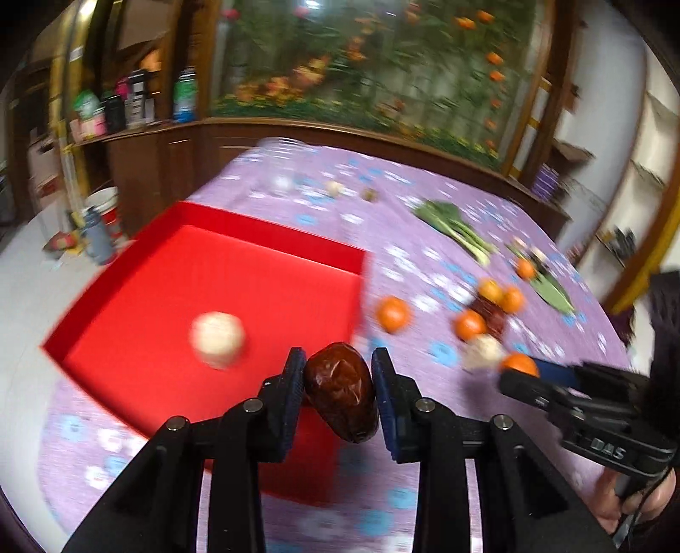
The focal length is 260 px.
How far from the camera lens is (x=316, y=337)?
217 millimetres

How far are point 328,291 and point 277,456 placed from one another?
20.1cm

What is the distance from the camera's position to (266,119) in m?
1.08

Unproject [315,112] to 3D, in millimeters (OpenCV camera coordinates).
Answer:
(-121, -905, 1134)

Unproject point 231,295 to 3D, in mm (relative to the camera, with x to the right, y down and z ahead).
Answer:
(-99, 8, 227)

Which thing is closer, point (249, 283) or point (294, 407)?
point (294, 407)

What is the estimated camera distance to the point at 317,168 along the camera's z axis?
0.53m

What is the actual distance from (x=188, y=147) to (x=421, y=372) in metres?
1.51

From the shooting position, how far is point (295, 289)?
0.825 ft

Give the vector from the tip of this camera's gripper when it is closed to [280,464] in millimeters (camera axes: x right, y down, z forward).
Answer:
(-37, 78, 4)

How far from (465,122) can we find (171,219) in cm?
155.9

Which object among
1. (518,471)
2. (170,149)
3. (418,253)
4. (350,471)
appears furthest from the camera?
(170,149)

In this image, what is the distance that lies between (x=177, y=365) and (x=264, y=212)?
25.7 centimetres

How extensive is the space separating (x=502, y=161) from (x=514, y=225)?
41.36 inches

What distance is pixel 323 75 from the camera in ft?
3.21

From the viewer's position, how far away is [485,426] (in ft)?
0.21

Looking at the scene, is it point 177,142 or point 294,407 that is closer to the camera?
point 294,407

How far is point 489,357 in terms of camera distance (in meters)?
0.20

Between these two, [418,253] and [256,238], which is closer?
[256,238]

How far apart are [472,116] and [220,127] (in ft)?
4.59

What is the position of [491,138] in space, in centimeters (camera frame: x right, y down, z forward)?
(91.9, -89.1, 118.8)

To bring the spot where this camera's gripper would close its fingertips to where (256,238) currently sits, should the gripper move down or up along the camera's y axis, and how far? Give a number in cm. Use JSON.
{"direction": "up", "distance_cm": 8.9}

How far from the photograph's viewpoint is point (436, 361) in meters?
0.22

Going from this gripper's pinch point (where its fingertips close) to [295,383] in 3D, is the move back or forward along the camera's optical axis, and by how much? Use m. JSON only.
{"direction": "back", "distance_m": 0.038}

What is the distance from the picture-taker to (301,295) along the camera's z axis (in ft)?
0.81

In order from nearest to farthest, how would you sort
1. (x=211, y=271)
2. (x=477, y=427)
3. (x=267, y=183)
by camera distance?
1. (x=477, y=427)
2. (x=211, y=271)
3. (x=267, y=183)

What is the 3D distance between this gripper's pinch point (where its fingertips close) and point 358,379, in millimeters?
31
